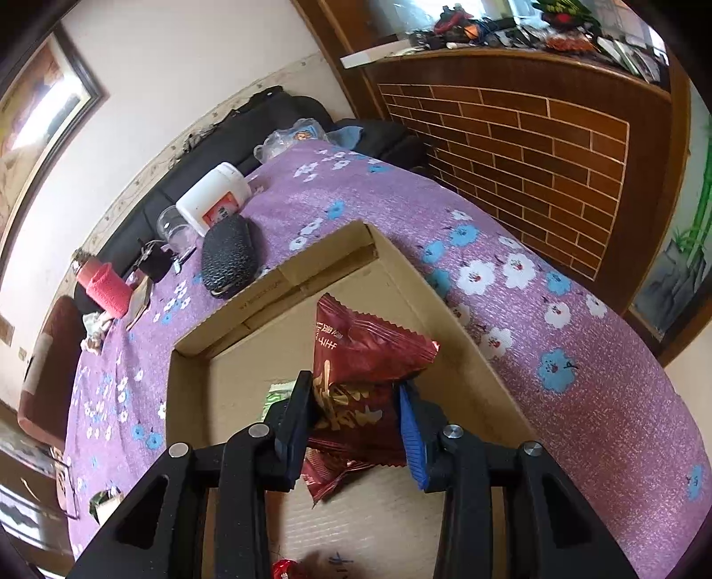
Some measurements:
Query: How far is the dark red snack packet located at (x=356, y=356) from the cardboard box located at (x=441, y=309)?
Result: 5.6 cm
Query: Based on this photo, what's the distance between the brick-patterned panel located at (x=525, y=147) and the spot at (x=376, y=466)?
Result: 77.5 cm
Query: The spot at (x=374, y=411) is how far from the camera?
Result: 10.2 cm
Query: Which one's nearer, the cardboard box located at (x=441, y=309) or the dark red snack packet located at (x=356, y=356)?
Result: the dark red snack packet
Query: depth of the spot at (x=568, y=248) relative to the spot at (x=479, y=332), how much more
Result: 46.1 cm
